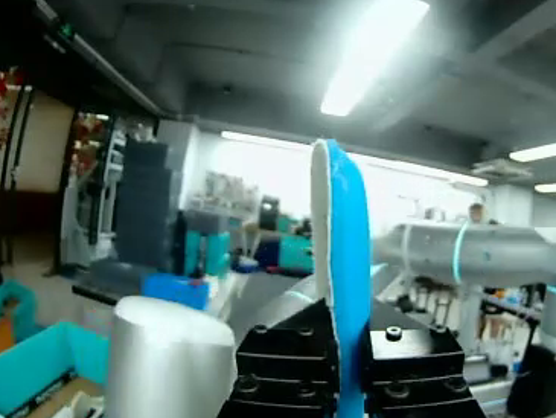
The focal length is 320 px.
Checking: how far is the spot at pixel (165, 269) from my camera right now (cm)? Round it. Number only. 173
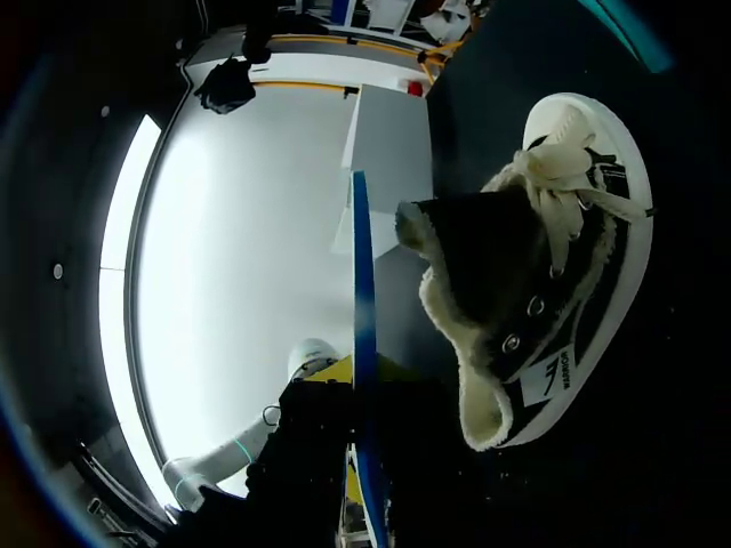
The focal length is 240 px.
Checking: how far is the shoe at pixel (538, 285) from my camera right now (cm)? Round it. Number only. 8
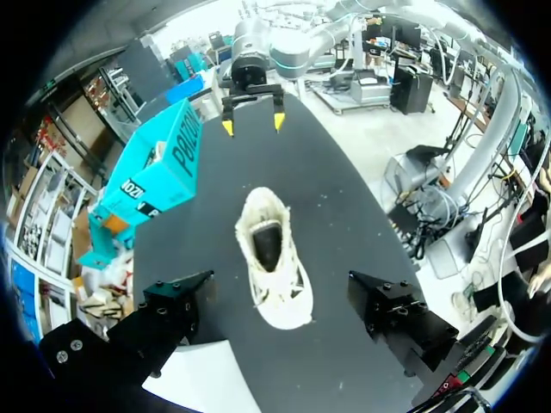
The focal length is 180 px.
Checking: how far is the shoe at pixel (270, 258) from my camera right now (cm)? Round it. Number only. 27
